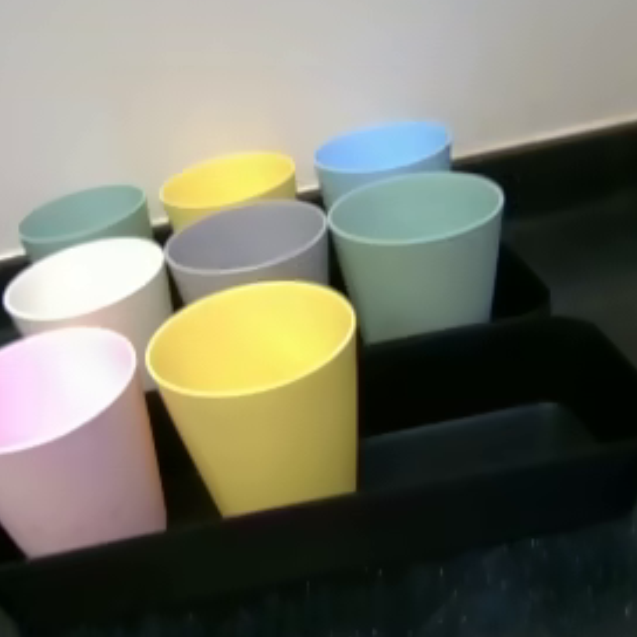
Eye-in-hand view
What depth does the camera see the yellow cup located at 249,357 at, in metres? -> 0.309 m
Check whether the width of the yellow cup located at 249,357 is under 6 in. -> yes
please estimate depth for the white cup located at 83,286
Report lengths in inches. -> 14.4 in
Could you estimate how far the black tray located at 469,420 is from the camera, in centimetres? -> 34.1 cm
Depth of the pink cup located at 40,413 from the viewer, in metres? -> 0.303 m
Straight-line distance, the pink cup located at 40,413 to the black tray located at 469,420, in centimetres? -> 18.6 cm
